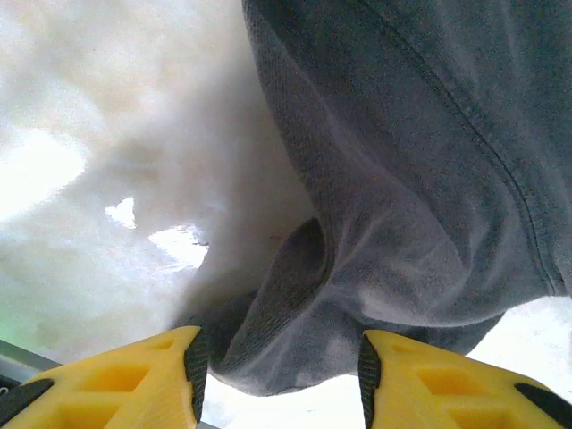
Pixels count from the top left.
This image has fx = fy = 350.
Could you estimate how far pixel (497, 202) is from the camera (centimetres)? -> approx. 15.5 cm
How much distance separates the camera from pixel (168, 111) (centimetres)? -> approx. 11.7 cm
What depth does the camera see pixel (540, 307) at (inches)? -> approx. 8.0 in
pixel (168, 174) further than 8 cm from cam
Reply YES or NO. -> YES
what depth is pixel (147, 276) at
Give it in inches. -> approx. 5.4 in
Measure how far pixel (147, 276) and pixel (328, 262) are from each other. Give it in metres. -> approx. 0.071 m
